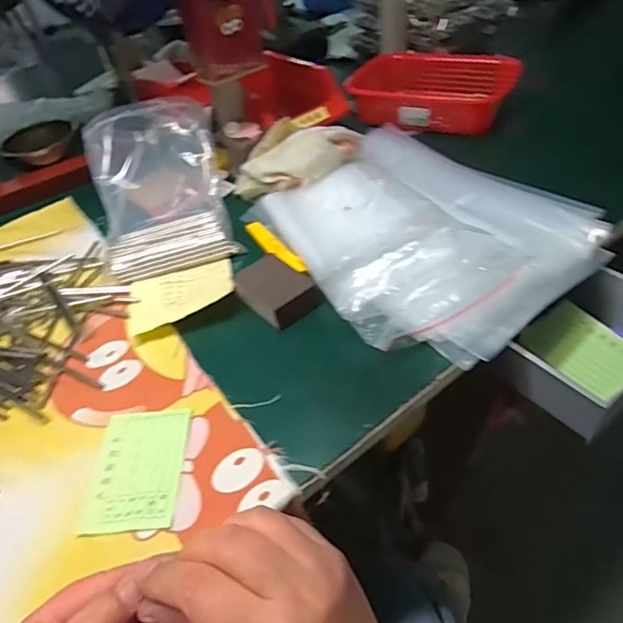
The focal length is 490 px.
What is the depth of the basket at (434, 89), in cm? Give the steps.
Edge pixels: (344, 83), (512, 90)
True size ~ 23.5 cm
Apparent size = sqrt((512 - 344)**2 + (90 - 83)**2) = 168 px
Depth = focal length * true size / apparent size = 490 * 23.5 / 168 = 68.5 cm
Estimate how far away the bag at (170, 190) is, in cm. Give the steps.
Edge pixels: (137, 103), (178, 271)
True size ~ 19.9 cm
Apparent size = sqrt((178 - 137)**2 + (271 - 103)**2) = 173 px
Depth = focal length * true size / apparent size = 490 * 19.9 / 173 = 56.4 cm
